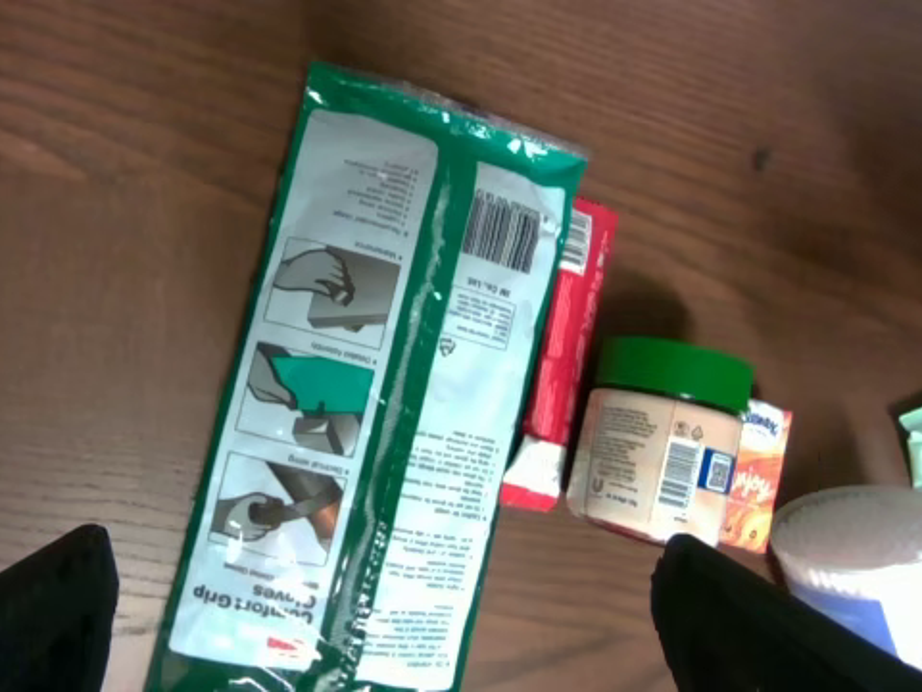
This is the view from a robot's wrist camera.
**Question:** If the robot collected items in top-down order as shown in the photo, which of the barcode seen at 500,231 or the packet seen at 321,602 would be collected later?
**Answer:** the packet

**Question:** If a robot used the packet seen at 321,602's position as its estimate of where the barcode is, which way would that estimate be off in the image, right or left?
**Answer:** left

**Question:** Is a small leftward camera yaw a good way to centre the packet seen at 321,602?
**Answer:** yes

**Question:** Would the barcode have a bigger row number than the packet seen at 321,602 in an image array where row 0 is the top?
**Answer:** no

